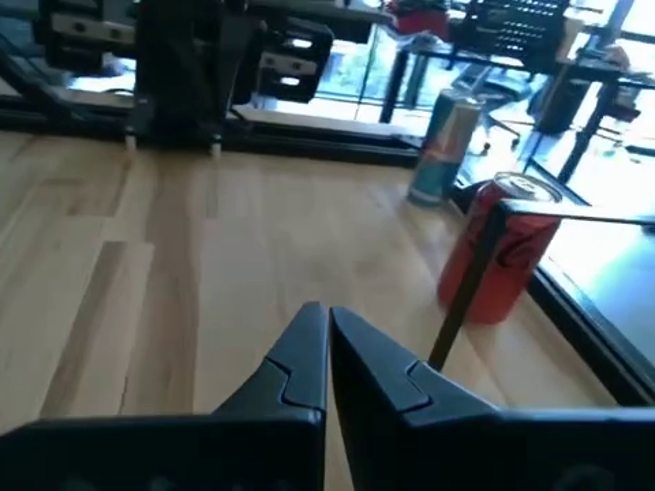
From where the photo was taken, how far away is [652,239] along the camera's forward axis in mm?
2729

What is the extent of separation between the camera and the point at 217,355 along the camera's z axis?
31.1 centimetres

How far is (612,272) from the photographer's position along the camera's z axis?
2320 millimetres

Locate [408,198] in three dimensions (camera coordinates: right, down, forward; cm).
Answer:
(10.2, -6.0, 57.3)

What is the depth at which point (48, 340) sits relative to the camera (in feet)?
0.947

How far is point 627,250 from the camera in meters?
2.553

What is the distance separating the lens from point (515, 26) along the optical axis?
2.198 meters

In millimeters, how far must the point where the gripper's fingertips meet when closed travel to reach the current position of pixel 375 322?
270

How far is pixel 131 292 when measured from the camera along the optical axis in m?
0.342

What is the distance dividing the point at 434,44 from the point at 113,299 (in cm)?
236.8

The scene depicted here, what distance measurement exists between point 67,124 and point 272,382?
0.596m

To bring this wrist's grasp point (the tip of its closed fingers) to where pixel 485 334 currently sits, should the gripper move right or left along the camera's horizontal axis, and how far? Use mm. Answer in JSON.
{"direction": "right", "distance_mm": 131}

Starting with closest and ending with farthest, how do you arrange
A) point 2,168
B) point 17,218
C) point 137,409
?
point 137,409, point 17,218, point 2,168

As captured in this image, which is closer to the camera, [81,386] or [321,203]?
[81,386]

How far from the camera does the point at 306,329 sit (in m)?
0.087

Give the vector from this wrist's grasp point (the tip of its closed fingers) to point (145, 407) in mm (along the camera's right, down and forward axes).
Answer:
(-115, 82, 156)

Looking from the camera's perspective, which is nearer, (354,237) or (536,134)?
(354,237)

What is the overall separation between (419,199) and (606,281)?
2089mm

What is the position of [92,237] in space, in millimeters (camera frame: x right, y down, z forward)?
(-214, -7, 386)

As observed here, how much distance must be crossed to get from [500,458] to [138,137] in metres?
0.601

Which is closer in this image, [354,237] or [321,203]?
[354,237]

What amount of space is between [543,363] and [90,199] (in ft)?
1.463

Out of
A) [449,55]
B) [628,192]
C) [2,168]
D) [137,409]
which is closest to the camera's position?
[137,409]

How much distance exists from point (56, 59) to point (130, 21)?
0.054m

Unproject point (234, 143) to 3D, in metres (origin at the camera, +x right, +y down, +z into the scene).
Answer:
(-0.128, -0.138, 0.593)

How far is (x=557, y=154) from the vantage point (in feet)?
11.526

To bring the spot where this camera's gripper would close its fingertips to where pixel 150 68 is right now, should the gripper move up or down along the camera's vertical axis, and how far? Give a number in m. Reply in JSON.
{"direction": "up", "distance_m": 0.134}
